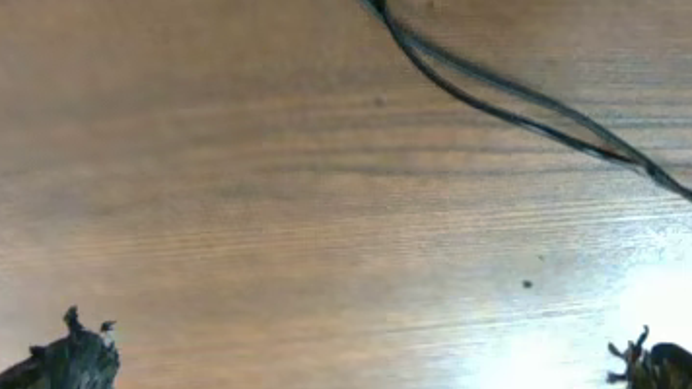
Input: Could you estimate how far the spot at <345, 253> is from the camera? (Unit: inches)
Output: approximately 10.6 inches
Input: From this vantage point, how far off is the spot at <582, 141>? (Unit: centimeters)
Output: approximately 27.1 centimeters
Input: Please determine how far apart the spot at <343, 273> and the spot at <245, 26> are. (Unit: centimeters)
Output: approximately 10.8 centimeters
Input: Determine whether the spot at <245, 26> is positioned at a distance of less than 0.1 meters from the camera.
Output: no
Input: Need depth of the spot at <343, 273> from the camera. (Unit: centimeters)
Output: approximately 27.0 centimeters
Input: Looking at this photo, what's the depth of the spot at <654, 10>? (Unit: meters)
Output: approximately 0.259 meters
